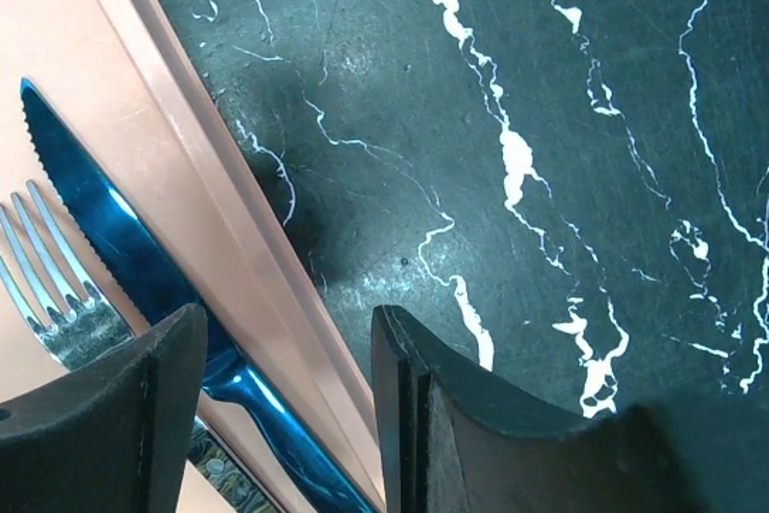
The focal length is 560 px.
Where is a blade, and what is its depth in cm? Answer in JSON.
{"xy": [142, 267], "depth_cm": 18.2}
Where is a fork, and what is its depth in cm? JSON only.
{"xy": [85, 328], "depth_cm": 17.0}
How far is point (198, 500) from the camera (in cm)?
20.3
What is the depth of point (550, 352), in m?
0.222
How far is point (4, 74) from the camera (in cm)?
17.1
